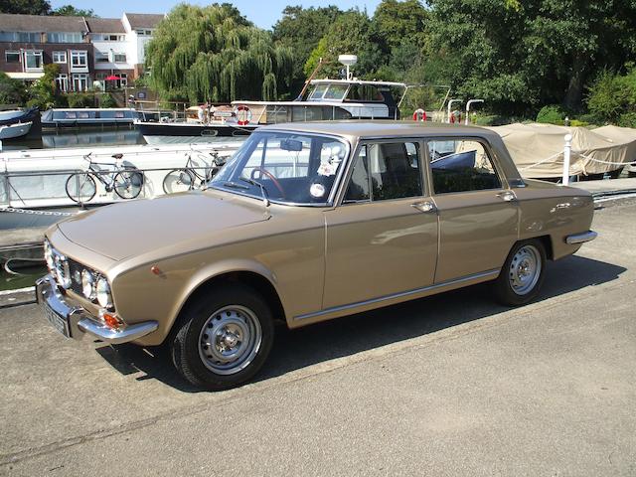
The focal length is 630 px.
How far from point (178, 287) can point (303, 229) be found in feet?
3.27

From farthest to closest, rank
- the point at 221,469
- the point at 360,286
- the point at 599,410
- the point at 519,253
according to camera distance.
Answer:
the point at 519,253, the point at 360,286, the point at 599,410, the point at 221,469

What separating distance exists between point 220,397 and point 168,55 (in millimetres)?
40009

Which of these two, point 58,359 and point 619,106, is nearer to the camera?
point 58,359

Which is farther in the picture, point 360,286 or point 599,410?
point 360,286

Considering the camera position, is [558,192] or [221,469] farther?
[558,192]

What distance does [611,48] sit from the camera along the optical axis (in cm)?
3191

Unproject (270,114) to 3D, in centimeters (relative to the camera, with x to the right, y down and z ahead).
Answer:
(-187, -490, 2494)

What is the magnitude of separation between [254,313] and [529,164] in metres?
13.5

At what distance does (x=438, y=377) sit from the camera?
4.52 m

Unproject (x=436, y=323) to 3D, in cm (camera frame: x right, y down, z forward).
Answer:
(107, 77, 570)

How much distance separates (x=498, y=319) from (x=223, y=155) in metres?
9.32

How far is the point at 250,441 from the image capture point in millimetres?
3629

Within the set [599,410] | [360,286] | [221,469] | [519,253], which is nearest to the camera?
[221,469]

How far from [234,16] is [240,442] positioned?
46.7 metres

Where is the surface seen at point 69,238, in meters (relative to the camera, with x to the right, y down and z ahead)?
(-1.72, 0.00, 4.35)

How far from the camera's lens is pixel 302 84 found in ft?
152

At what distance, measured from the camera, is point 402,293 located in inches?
201

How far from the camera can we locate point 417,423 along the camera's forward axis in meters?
3.86

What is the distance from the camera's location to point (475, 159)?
583 centimetres

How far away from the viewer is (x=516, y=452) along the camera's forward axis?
3.56m

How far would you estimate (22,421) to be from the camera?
3832 mm

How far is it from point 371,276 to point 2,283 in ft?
20.3
